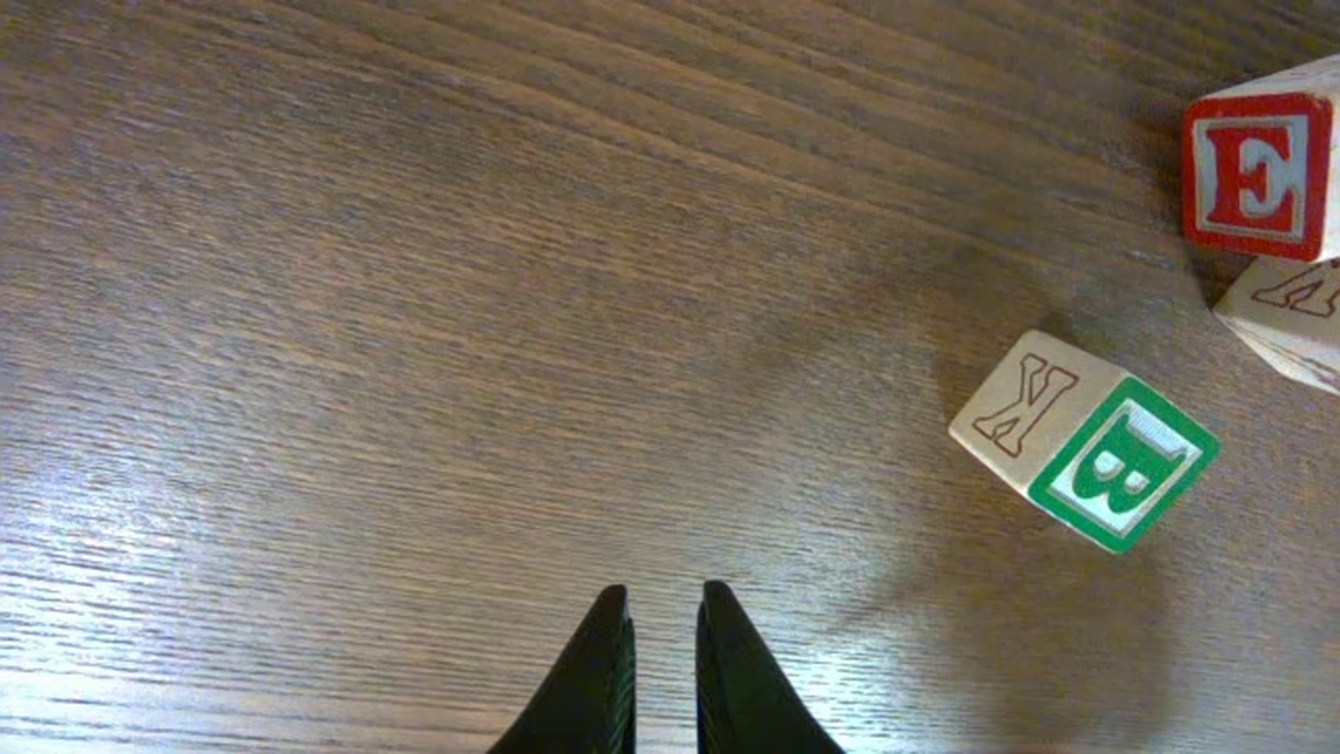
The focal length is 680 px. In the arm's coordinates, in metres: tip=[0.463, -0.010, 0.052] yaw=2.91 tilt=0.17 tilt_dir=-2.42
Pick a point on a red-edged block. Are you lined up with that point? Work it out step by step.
Red-edged block: at (1259, 135)
Spot straight below the gripper: (640, 448)
Gap right in the image ~ 0.112 m
Gap up in the image ~ 0.066 m
Image right, in the arm's axes = (cos(yaw), sin(yaw)) = (cos(2.91), sin(2.91)) = (-0.973, 0.230)
Image up, in the arm's axes = (-sin(yaw), cos(yaw)) = (-0.230, -0.973)
Move = gap right * image right + gap up * image up = 0.112 * (-0.973, 0.230) + 0.066 * (-0.230, -0.973) = (-0.124, -0.038) m
Target = tip + move = (0.463, -0.010) + (-0.124, -0.038) = (0.339, -0.048) m
Length of the move = sqrt((-0.124)**2 + (-0.038)**2) = 0.130 m
Lined up (within 0.02 m)? 0.130 >= 0.02, so no
